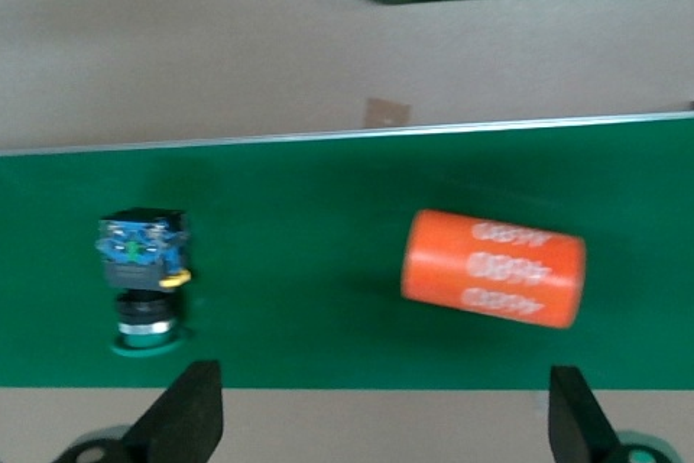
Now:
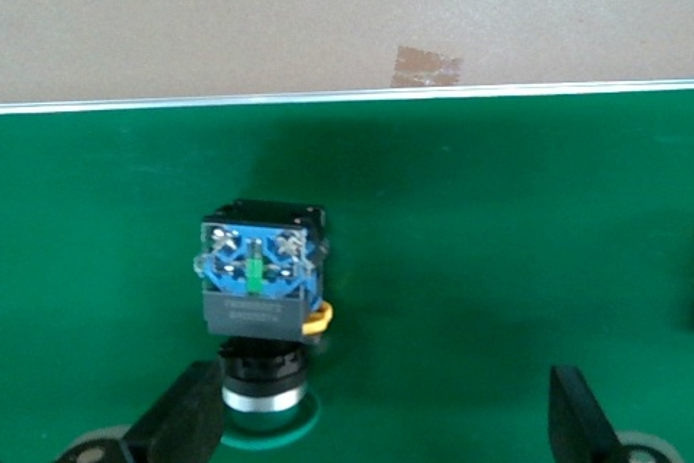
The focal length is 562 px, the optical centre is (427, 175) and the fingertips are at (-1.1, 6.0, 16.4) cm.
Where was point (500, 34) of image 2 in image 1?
[436, 87]
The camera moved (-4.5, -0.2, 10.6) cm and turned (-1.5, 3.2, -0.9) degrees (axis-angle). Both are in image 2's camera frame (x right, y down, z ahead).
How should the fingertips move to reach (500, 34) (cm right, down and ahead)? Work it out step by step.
In image 1: (436, 87)
Lens distortion: small
Without the rotation = (436, 87) rotated by (1.5, -3.2, 0.9) degrees = (406, 72)
Shift in x = 406 - 500 = -94 px
Pixels from centre = 406 - 427 = -21 px
Depth = (focal length · move right - pixels from centre · move ahead) / shift = (562 · (-4.5) - (-21) · 10.6) / (-94) = (-2529 - (-222.6)) / (-94) = -2306.4 / (-94) = 24.5 cm
Right of the camera = (x - centre x) · depth / focal length = (500 - 427) · 24.5 / 562 = 3.2 cm
Down from the camera = (y - centre y) · depth / focal length = (34 - 175) · 24.5 / 562 = -6.1 cm
From the fingertips = (right, down, depth) - fingertips = (3.2, -6.1, 24.5) - (-1.1, 6.0, 16.4) = (4.3, -12.1, 8.1) cm
Is that point where the fingertips would close? no
